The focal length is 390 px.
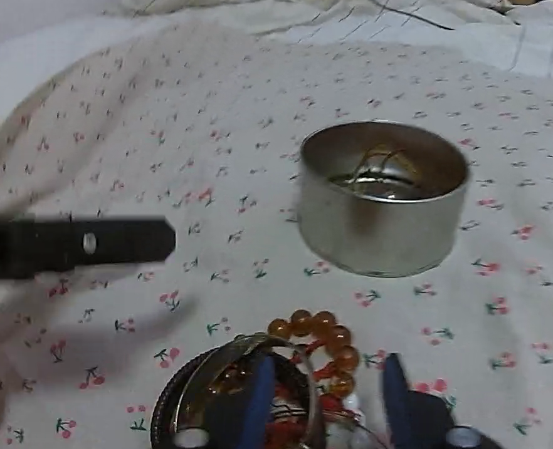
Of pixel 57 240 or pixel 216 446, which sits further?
pixel 57 240

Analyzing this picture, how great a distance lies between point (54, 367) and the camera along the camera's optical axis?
0.174m

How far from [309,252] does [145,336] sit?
0.103m

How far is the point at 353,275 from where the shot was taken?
0.656 ft

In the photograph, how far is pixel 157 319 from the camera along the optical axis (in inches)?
8.09

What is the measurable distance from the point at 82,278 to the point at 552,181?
0.339 metres

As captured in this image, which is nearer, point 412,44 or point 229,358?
point 229,358

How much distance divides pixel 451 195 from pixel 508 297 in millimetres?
60

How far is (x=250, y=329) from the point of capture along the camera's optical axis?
0.613 ft

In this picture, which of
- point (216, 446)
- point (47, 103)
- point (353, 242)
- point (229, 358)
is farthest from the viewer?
point (47, 103)

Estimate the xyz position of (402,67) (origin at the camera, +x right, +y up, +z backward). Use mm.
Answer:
(147, 196, -427)

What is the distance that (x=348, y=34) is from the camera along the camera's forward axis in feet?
1.950

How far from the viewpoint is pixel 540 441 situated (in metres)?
0.106

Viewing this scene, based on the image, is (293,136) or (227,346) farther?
(293,136)

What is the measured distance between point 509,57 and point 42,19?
2.716 feet

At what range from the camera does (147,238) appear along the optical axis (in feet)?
0.477

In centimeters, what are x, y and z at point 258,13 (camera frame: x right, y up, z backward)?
(-4.9, 42.5, -69.3)

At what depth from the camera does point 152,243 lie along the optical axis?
0.147 metres

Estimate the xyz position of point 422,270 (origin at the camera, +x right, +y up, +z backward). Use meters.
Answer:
(0.078, -0.024, -0.195)

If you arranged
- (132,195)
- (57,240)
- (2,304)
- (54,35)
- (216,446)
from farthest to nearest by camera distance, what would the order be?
(54,35) → (132,195) → (2,304) → (57,240) → (216,446)

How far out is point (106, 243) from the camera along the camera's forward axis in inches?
5.14

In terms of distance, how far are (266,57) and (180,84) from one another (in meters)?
0.140

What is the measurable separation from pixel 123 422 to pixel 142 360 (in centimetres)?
3.8
